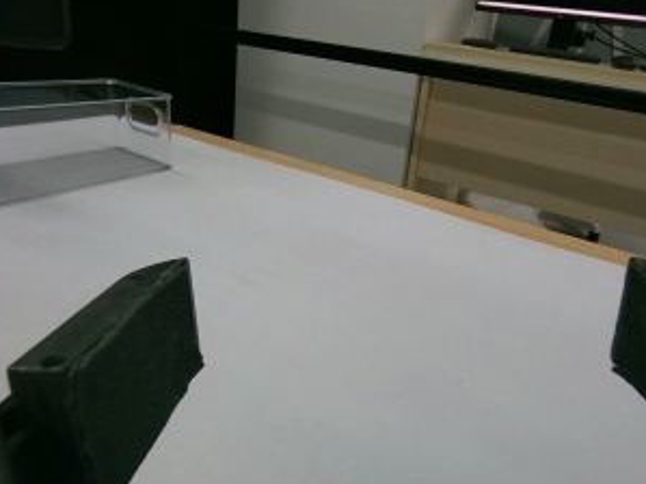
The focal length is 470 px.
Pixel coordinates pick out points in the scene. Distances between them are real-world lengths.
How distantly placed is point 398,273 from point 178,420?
0.181m

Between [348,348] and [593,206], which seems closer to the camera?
[348,348]

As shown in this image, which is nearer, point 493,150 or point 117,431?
point 117,431

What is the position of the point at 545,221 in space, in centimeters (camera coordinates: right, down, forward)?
(92.3, -8.5, 187.3)

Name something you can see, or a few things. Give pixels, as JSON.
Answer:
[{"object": "clear bin", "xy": [27, 137]}]

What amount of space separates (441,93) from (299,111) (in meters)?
0.533

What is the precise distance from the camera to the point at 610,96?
91.7cm

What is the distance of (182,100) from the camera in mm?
1544

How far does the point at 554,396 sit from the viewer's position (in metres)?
0.225

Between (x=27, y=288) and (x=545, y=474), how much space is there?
0.287 m

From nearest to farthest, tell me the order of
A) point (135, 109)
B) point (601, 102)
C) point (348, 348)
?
1. point (348, 348)
2. point (135, 109)
3. point (601, 102)

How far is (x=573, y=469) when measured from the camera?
18.6 centimetres

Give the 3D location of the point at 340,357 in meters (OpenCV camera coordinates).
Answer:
(0.010, 0.060, 0.244)

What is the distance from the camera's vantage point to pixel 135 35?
1.365 m

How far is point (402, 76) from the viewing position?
146.5cm

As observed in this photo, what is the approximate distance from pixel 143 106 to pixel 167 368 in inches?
16.73

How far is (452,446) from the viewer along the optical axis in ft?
0.639

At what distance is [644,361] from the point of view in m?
0.083
